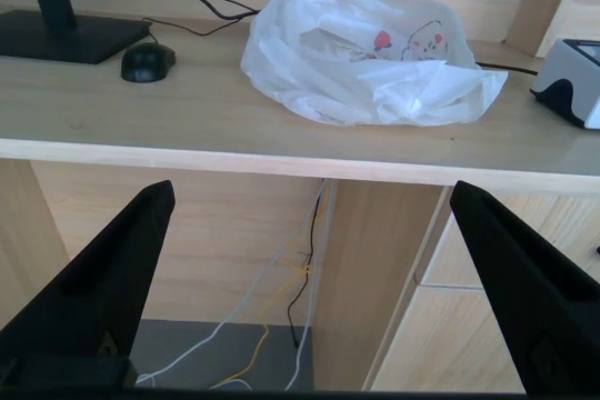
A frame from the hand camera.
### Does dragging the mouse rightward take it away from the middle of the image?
no

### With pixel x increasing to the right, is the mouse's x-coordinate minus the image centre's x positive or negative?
negative

